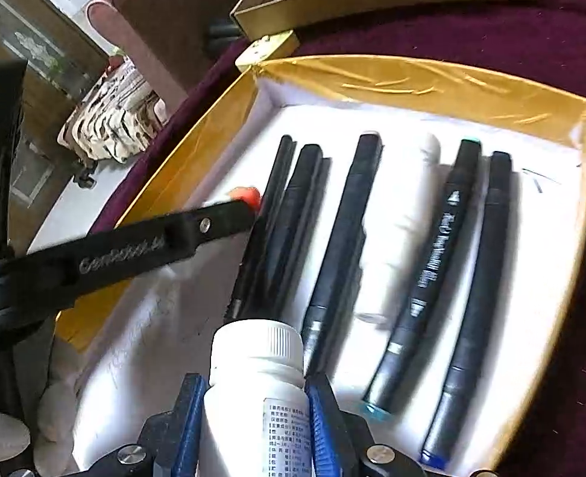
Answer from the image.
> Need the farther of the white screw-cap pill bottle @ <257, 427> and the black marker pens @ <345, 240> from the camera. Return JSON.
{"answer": "black marker pens"}
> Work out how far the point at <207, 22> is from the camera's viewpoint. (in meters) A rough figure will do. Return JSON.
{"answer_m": 1.19}
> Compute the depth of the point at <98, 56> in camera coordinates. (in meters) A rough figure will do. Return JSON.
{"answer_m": 2.53}
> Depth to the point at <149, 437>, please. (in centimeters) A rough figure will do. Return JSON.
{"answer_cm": 8}
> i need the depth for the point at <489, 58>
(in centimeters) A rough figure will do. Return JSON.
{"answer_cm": 21}
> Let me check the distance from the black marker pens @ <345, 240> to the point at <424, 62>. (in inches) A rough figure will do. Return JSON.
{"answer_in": 4}
